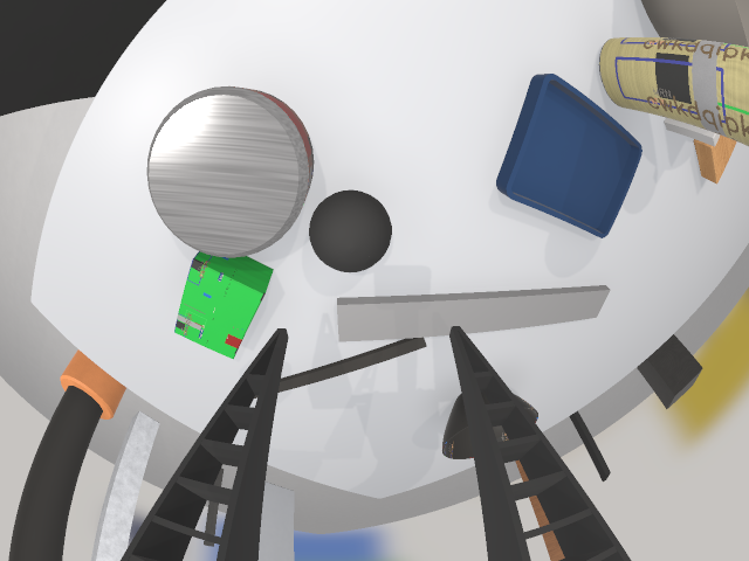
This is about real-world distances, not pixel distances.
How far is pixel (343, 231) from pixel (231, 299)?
3.2 inches
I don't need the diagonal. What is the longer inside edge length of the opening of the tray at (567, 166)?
4.1 inches
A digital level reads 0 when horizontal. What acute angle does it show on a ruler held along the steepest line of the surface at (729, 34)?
89 degrees
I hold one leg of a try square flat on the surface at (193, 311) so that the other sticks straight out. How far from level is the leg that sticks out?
90 degrees
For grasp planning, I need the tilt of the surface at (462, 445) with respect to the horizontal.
66 degrees
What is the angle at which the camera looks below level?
56 degrees
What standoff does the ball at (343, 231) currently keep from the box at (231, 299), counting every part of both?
1.5 inches
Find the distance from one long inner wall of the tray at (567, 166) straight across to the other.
3.0 inches
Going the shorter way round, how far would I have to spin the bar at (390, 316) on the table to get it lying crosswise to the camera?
2 degrees
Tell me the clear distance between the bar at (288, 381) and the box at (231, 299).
2.4 inches
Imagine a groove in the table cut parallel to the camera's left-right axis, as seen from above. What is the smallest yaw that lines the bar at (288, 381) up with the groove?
21 degrees
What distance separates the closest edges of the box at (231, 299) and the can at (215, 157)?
0.3 inches
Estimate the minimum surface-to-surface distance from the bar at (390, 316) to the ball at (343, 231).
1.5 inches
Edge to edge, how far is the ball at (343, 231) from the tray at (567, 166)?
2.8 inches
